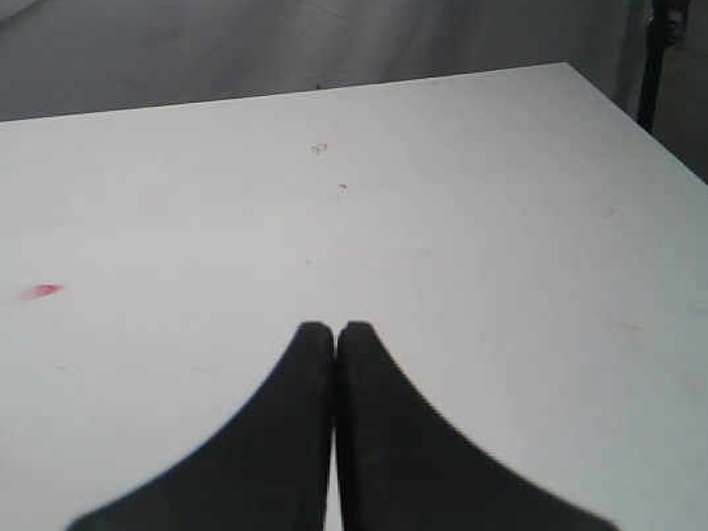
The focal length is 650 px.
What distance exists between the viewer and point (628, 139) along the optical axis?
549 millimetres

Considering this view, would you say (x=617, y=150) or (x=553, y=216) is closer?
(x=553, y=216)

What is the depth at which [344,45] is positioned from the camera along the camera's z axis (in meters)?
0.953

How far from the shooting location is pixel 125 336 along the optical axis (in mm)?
388

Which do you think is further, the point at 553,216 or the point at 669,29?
the point at 669,29

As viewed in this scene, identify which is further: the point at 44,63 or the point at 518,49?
the point at 518,49

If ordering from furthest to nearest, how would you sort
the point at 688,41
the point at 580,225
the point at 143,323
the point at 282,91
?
the point at 688,41 → the point at 282,91 → the point at 580,225 → the point at 143,323

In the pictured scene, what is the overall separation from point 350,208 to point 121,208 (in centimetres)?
17.9

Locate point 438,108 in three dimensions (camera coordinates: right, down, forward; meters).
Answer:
(0.081, -0.150, 0.618)

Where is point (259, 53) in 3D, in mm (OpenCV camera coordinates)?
(-140, -313, 936)

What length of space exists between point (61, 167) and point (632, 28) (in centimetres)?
87.2

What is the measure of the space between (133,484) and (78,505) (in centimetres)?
2.5

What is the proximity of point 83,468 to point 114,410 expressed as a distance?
0.035 meters

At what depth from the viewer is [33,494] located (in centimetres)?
30.6

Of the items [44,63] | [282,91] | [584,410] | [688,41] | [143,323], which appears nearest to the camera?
[584,410]

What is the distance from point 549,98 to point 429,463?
607 millimetres

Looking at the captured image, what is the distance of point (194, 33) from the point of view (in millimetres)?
899

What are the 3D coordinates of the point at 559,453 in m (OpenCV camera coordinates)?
(0.095, 0.087, 0.316)

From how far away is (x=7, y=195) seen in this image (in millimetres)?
524

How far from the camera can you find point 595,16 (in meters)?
0.993

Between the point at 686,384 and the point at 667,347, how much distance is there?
0.99 inches

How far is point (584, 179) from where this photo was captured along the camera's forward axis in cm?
50.2

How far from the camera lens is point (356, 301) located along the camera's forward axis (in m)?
0.404
